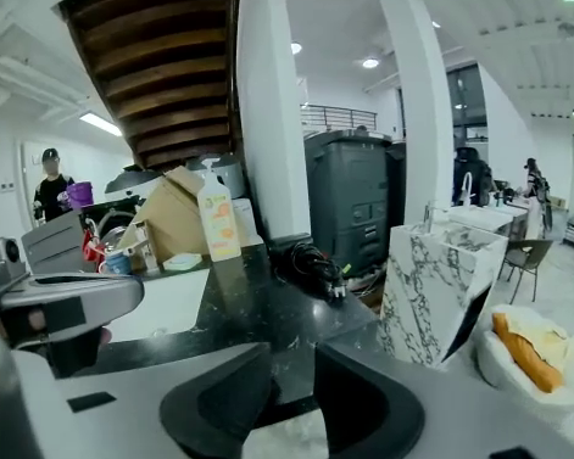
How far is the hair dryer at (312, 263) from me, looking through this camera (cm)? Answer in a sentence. Looking through the camera, the hair dryer at (312, 263) is about 37.5 centimetres away.
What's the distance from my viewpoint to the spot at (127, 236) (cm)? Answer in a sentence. Seen from the camera, the spot at (127, 236) lies at a depth of 52.7 centimetres.
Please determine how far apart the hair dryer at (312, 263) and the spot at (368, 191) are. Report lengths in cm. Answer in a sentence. Measured point to point, the hair dryer at (312, 263) and the spot at (368, 191) are 90.3 centimetres apart.
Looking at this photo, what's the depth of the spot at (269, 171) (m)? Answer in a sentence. The camera sees the spot at (269, 171) at a depth of 1.237 metres.
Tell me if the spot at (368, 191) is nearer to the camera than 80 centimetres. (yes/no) no
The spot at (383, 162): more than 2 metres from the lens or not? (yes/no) no
